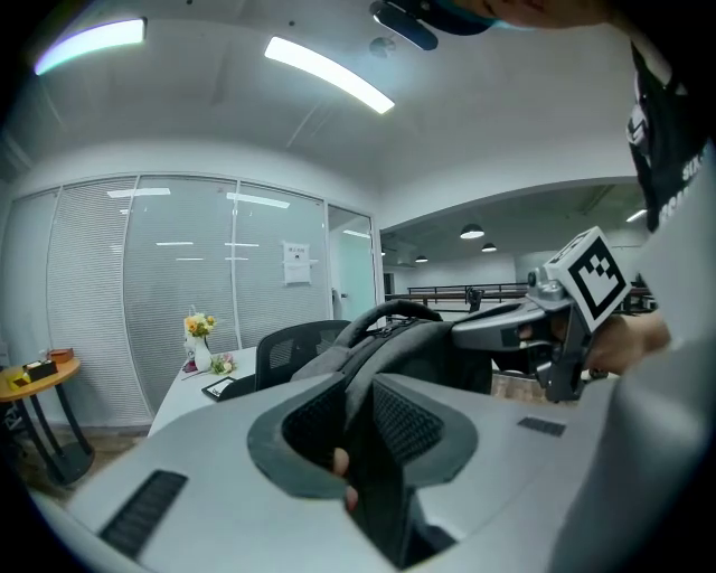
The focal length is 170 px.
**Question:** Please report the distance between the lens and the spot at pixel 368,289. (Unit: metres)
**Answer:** 2.682

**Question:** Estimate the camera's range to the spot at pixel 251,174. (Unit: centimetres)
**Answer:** 148.1

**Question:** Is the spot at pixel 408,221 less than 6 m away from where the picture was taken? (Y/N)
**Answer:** Y.

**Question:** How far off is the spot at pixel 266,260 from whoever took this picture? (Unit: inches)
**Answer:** 63.8

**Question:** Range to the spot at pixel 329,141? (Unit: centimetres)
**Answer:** 211.3

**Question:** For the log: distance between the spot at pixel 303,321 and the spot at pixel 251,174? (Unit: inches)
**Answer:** 70.7

